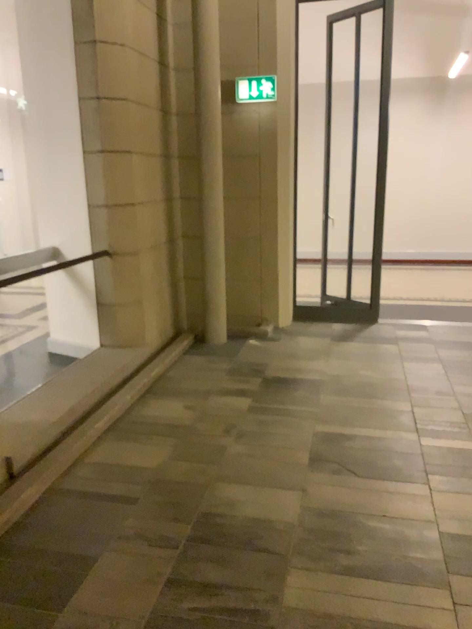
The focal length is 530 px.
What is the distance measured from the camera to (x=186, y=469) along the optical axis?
278 centimetres

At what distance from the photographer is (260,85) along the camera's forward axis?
481 cm

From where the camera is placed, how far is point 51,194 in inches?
170

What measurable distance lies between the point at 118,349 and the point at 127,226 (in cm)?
103

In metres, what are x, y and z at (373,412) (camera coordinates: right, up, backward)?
(0.89, -0.67, -3.39)

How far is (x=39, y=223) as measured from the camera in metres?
4.41

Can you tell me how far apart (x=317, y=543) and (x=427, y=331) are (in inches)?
128

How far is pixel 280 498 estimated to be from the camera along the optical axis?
2504mm

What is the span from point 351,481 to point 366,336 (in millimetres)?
2461

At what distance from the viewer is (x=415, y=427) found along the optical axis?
317 cm

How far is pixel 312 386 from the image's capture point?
3.84 meters

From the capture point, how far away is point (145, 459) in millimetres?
2881

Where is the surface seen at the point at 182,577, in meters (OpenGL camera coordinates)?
(-0.20, -1.04, -2.03)

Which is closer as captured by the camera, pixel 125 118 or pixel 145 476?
pixel 145 476

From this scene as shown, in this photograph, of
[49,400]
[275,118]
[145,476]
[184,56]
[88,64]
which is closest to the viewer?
[145,476]

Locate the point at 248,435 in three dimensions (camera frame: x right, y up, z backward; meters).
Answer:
(0.08, -0.76, -3.14)

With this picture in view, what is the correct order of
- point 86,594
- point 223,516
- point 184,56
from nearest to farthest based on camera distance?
point 86,594 < point 223,516 < point 184,56

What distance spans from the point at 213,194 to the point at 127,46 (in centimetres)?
131

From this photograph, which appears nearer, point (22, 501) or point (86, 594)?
point (86, 594)

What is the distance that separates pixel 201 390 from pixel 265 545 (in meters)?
1.70

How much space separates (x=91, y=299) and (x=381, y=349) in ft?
8.21

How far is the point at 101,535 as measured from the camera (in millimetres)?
2262

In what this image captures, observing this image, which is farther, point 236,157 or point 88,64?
point 236,157
